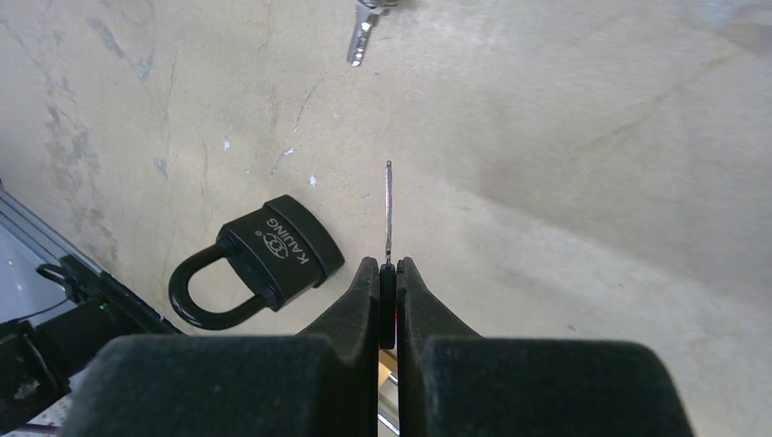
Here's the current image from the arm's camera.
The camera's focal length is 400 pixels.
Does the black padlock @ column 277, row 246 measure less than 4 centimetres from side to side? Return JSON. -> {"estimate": false}
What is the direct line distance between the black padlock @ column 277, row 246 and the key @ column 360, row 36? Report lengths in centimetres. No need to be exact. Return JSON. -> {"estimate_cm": 11}
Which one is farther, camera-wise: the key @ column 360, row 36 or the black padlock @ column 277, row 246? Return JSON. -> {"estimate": "black padlock"}
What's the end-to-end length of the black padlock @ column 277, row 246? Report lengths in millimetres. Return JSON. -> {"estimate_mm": 86}
